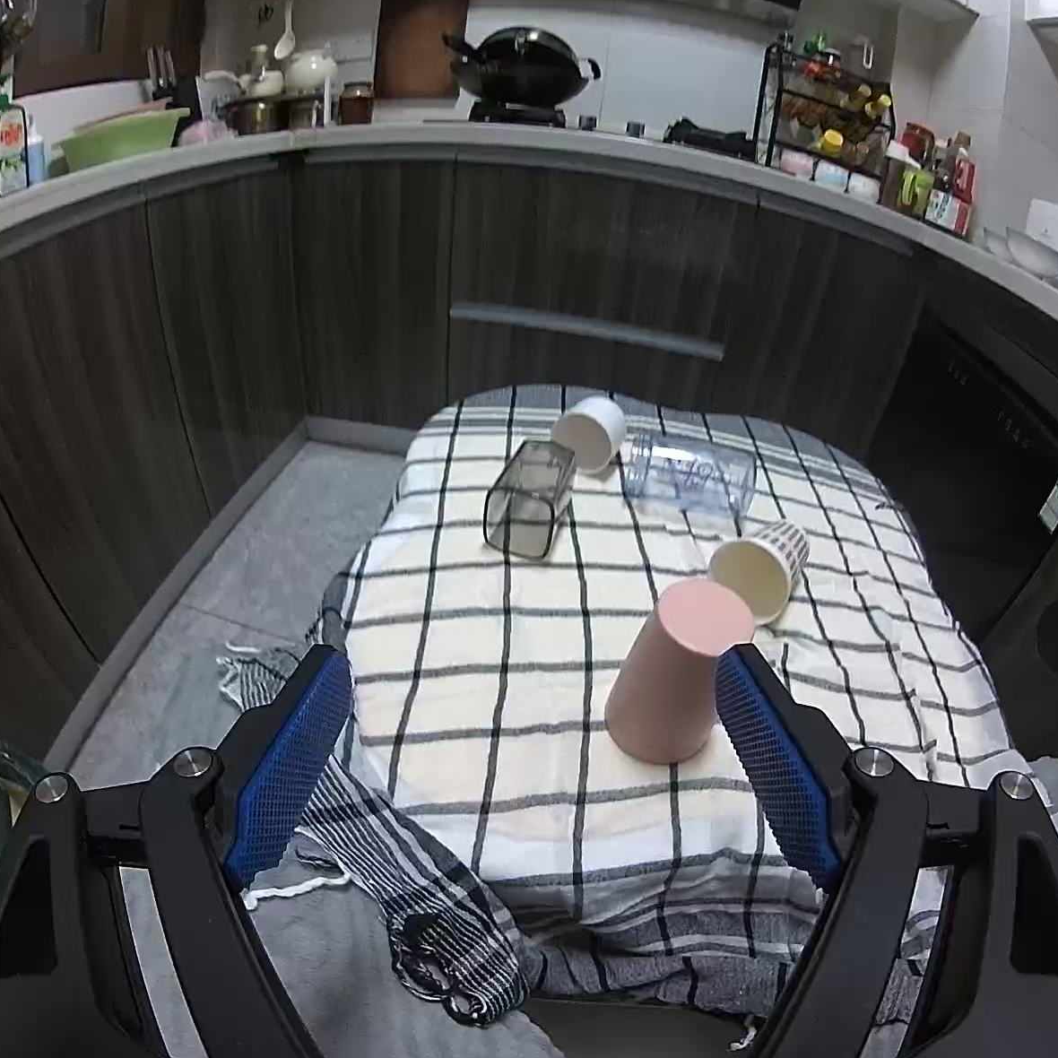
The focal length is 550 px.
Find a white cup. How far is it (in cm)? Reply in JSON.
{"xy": [589, 431], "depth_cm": 54.8}
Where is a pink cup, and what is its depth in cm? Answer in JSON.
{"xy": [674, 669], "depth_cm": 27.8}
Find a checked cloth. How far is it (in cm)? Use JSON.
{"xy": [504, 660], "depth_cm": 38.1}
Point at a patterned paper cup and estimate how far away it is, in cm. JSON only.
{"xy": [759, 570], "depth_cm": 40.5}
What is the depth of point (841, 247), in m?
0.897
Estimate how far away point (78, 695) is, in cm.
63.4
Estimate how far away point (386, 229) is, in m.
1.040
